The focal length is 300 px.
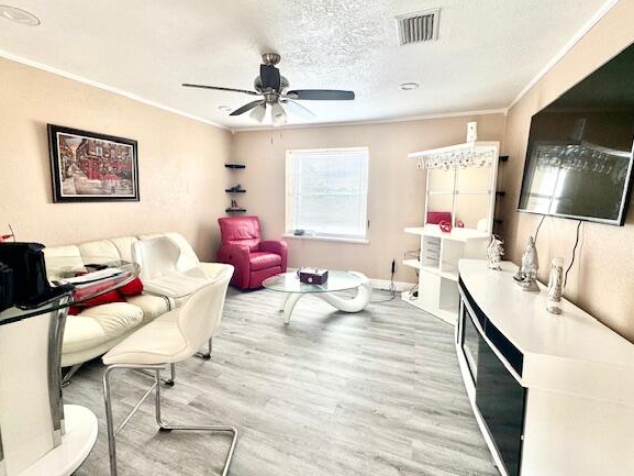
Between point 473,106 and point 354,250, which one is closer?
point 473,106

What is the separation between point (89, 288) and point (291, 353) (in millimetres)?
1686

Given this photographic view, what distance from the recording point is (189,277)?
3304mm

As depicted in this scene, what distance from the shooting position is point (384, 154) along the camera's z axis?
4368mm

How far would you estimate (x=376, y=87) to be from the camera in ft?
9.80

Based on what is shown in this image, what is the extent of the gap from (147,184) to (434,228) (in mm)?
3667

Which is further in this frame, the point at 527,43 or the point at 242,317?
the point at 242,317

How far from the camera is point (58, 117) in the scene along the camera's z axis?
2.71 metres

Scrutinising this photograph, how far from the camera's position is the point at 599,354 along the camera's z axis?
1194 mm

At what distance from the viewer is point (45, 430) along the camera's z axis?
1.50 m

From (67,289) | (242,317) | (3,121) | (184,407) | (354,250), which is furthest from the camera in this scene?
(354,250)

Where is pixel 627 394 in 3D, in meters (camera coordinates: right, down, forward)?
(1.11, 0.56, 1.11)

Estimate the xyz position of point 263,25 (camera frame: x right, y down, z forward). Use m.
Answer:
(-0.36, -1.39, 1.90)

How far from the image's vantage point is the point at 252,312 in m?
3.53

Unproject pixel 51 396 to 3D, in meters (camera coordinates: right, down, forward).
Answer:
(-1.37, 0.81, 1.51)

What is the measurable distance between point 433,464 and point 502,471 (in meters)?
0.31

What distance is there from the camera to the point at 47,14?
1787 millimetres

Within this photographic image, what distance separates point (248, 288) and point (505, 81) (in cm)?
382

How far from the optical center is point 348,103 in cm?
352

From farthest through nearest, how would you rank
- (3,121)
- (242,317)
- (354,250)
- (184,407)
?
(354,250) > (242,317) > (3,121) > (184,407)

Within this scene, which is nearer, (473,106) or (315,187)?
(473,106)

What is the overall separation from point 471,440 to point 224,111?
4.23 m

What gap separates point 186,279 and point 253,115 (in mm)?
1862
